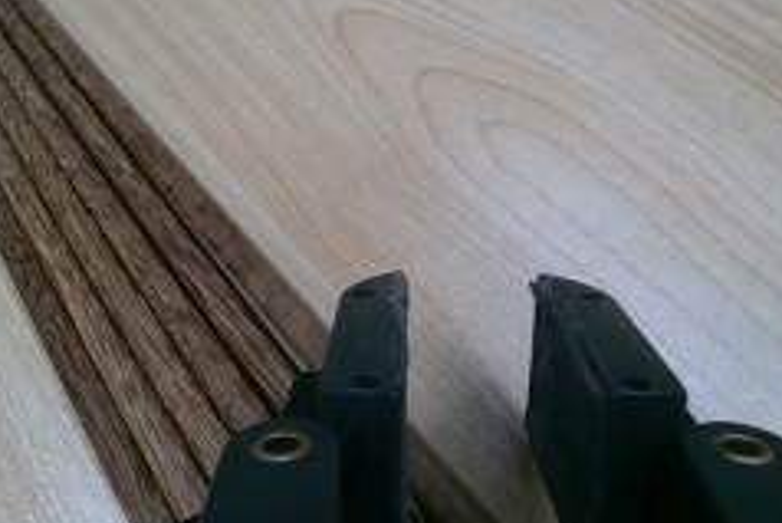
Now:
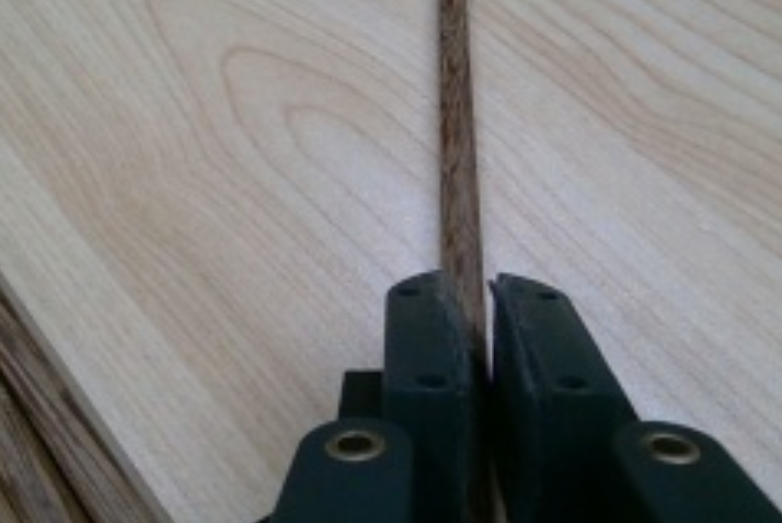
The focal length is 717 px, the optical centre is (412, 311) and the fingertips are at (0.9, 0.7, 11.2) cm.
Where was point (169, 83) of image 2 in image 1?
[368, 109]
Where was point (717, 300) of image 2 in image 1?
out of view
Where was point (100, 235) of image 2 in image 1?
[321, 255]
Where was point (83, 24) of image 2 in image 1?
[283, 58]
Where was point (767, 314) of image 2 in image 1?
out of view
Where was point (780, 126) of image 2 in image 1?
out of view
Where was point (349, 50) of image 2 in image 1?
[536, 65]
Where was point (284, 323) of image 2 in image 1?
[503, 334]
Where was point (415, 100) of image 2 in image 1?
[606, 110]
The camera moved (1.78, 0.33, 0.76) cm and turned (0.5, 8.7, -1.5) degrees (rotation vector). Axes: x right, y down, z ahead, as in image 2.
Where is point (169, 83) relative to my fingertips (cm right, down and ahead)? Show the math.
Same point in image 1: (368, 109)
Lens distortion: small
Without the rotation = (368, 109) rotated by (-0.5, -8.7, 1.5) degrees = (262, 109)
Shift in x = 262 - 169 = 93 px
Pixels from centre = 262 - 412 = -150 px
Depth = (focal length * move right - pixels from centre * move ahead) / shift = (717 * 1.78 - (-150) * 0.76) / 93 = (1276.26 - (-114)) / 93 = 1390.26 / 93 = 14.9 cm
Right of the camera = (x - centre x) * depth / focal length = (169 - 412) * 14.9 / 717 = -5.0 cm
Down from the camera = (y - centre y) * depth / focal length = (83 - 311) * 14.9 / 717 = -4.7 cm
From the fingertips = (right, down, depth) - fingertips = (-5.0, -4.7, 14.9) - (0.9, 0.7, 11.2) = (-5.9, -5.4, 3.7) cm
Between the fingers? no
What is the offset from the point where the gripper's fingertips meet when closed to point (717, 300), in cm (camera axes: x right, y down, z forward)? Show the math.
Same point in image 1: out of view, so can't triangulate
Depth ~ 12.2 cm
Right of the camera = (x - centre x) * depth / focal length = (717 - 412) * 12.2 / 717 = 5.2 cm
Down from the camera = (y - centre y) * depth / focal length = (300 - 311) * 12.2 / 717 = -0.2 cm
From the fingertips = (right, down, depth) - fingertips = (5.2, -0.2, 12.2) - (0.9, 0.7, 11.2) = (4.3, -0.9, 1.0) cm
Between the fingers? maybe
